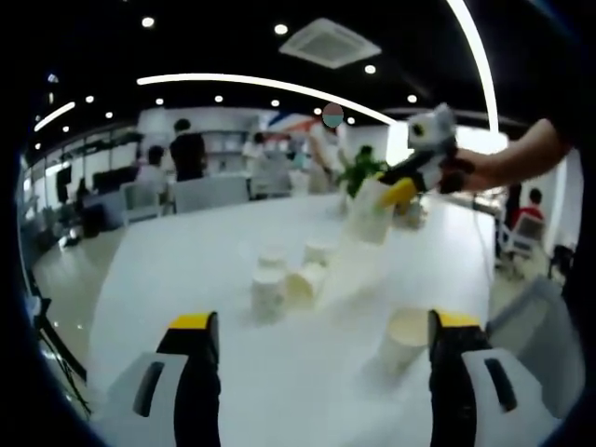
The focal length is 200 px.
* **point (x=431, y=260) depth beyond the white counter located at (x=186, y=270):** 12.3 centimetres
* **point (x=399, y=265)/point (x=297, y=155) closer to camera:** point (x=399, y=265)
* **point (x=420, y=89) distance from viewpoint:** 285.0 centimetres
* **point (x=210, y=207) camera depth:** 100.7 centimetres
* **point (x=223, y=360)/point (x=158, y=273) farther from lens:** point (x=158, y=273)
